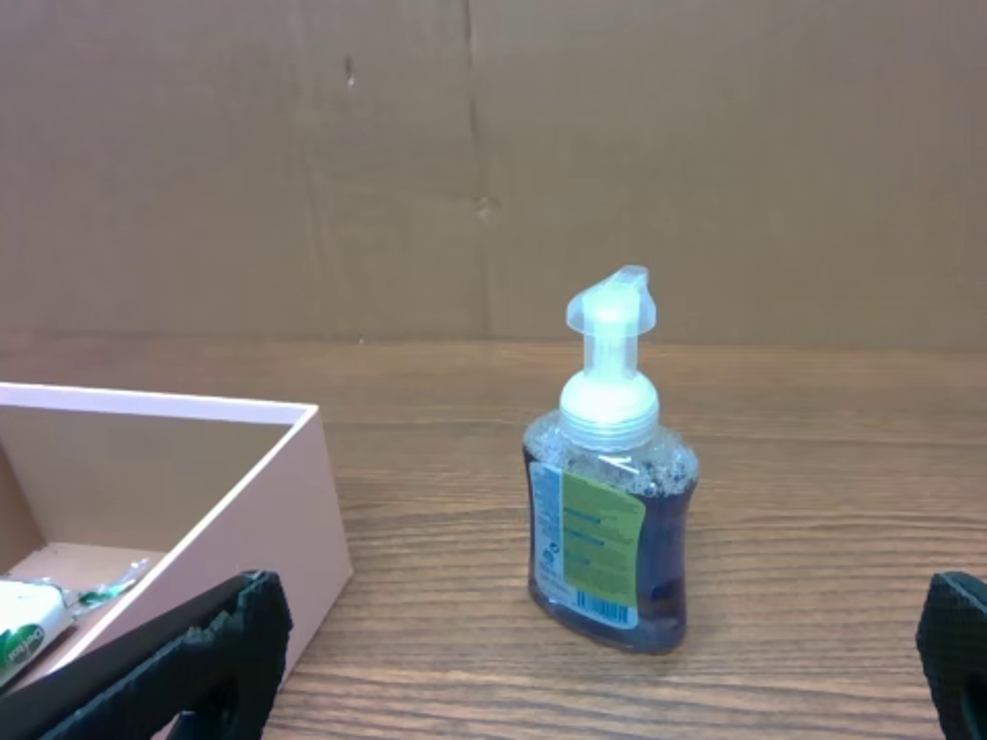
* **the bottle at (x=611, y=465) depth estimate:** 0.28 meters
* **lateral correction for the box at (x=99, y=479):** Left
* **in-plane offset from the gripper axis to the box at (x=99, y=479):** Left 0.26 meters, down 0.13 meters
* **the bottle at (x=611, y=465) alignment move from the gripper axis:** Right 0.01 meters, down 0.08 meters
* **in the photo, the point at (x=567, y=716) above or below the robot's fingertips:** Below
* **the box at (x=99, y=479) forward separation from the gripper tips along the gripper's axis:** 0.22 meters
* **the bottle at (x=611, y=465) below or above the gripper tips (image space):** Above
